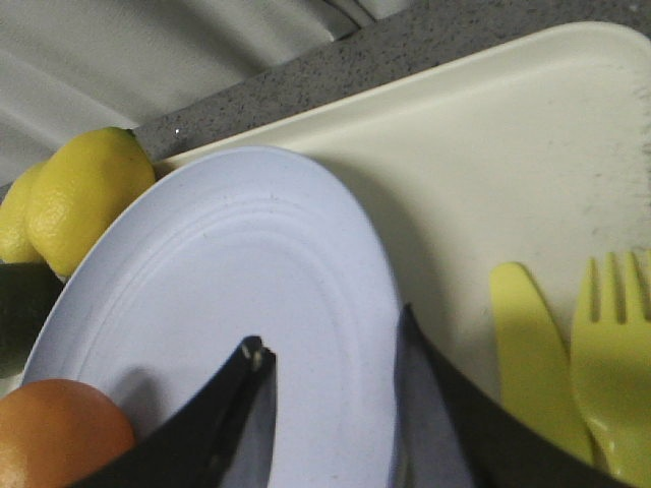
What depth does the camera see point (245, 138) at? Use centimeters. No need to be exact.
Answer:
26
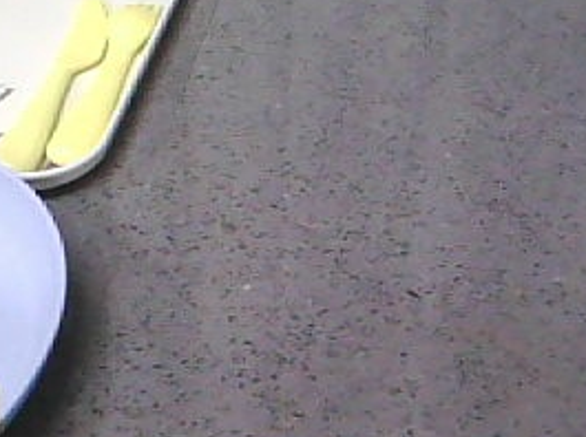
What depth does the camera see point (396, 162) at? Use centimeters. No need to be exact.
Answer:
51
